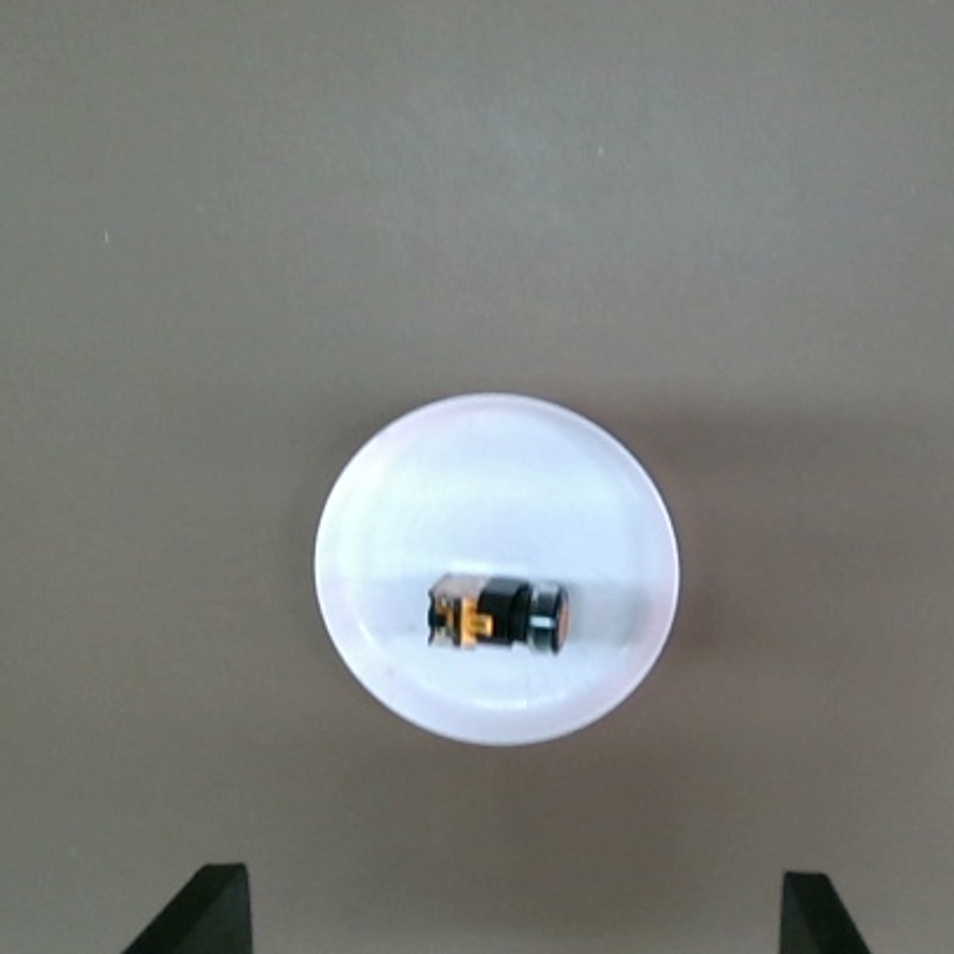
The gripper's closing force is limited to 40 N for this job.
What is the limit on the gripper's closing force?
40 N
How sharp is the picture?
The picture is rather soft and slightly blurry.
Moving forward 0.2 meters along where it's aimed, does the hand stay short of the orange switch at (494, 611)? (Y/N)
Y
Tell me the horizontal and vertical moves to align the end effector with the orange switch at (494, 611).
left 0.030 meters; up 0.004 meters
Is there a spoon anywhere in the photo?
No, there is no spoon in view.
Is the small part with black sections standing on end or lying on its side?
Lying on its side
